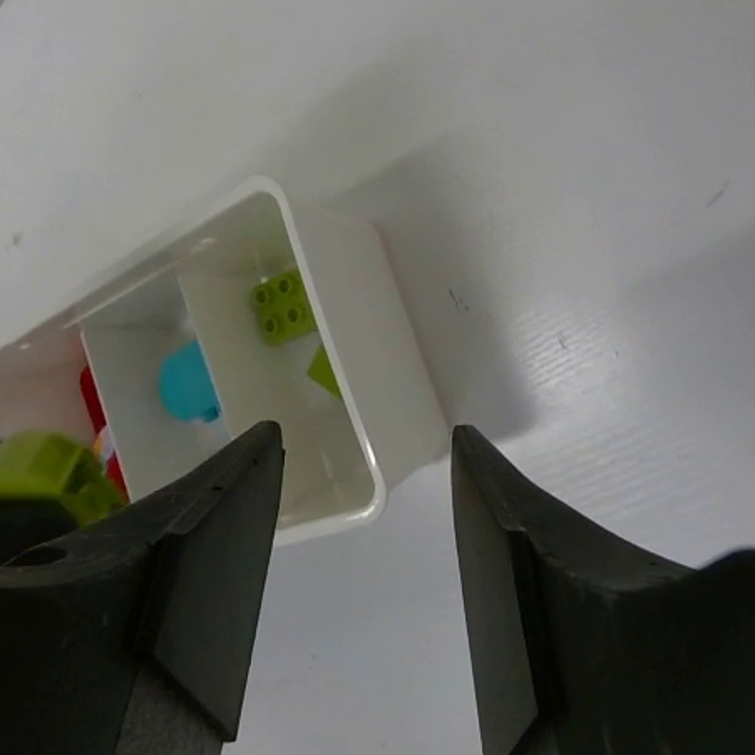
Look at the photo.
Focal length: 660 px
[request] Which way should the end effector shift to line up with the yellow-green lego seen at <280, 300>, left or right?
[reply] Left
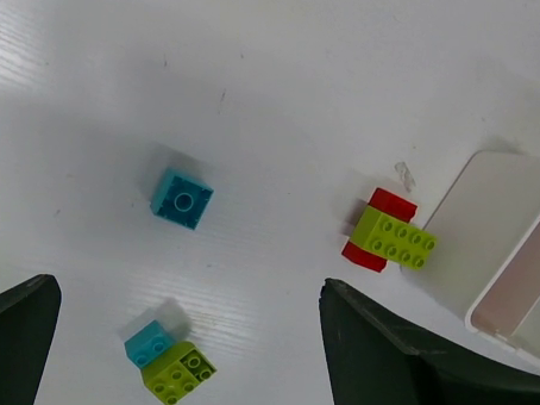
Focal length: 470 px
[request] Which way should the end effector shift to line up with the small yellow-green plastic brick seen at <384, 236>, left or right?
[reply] Right
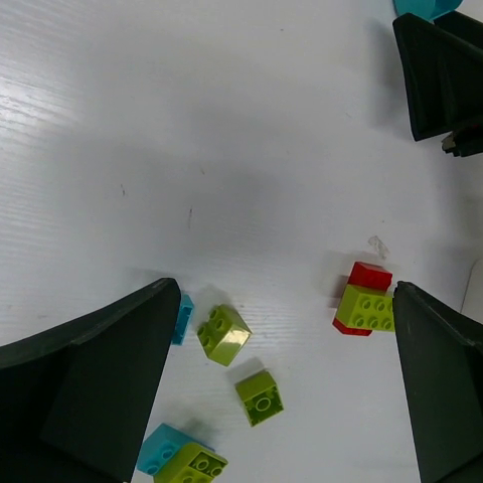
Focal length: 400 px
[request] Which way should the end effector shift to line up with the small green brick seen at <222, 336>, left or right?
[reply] Left
